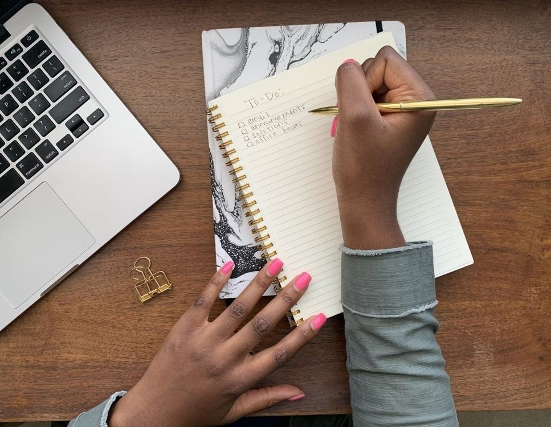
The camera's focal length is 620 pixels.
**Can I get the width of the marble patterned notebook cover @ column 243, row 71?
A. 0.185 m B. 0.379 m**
A

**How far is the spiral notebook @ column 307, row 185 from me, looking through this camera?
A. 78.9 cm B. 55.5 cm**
B

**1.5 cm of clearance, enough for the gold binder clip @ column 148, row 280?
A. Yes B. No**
B

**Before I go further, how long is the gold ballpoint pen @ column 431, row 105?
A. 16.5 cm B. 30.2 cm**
A

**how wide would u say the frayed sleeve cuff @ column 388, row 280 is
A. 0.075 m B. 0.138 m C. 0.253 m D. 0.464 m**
A

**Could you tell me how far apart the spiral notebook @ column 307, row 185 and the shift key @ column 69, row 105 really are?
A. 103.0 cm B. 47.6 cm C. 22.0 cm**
C

